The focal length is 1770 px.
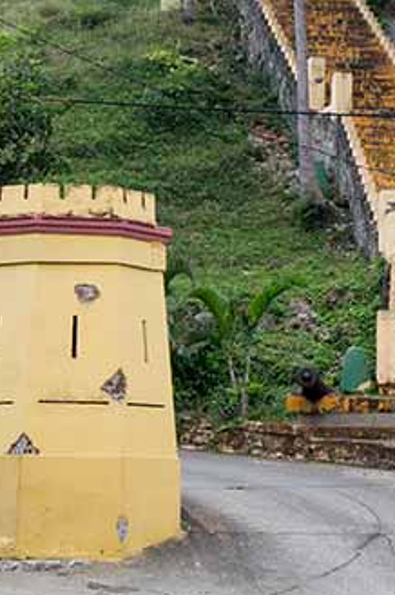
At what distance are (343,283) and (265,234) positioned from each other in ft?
14.1

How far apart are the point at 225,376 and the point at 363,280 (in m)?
4.06

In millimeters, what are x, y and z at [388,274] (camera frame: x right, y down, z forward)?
(3066, -357, 28421)

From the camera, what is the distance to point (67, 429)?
17.0 metres

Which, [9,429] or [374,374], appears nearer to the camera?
[9,429]

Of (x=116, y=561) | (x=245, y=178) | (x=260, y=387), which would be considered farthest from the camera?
(x=245, y=178)

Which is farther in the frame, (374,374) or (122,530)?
(374,374)

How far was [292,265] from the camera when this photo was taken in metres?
31.0

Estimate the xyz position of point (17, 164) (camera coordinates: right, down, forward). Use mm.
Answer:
(-2690, -1988, 26569)

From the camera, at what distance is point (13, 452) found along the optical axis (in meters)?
17.0

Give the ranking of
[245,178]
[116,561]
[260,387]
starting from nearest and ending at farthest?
[116,561]
[260,387]
[245,178]

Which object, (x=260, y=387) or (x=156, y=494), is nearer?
(x=156, y=494)

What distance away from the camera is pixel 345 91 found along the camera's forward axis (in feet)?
111

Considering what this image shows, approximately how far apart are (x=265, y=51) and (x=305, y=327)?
12981 mm

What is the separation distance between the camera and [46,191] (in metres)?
17.3

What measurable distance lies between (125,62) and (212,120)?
3.48m

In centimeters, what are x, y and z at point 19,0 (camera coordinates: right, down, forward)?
(-479, -791, 4726)

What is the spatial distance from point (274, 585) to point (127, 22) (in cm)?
2905

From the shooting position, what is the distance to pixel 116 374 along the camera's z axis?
17.2 metres

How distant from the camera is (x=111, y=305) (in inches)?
677

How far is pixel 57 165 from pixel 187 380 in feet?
14.6

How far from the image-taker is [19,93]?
1047 inches

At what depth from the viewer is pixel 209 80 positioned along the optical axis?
4002cm
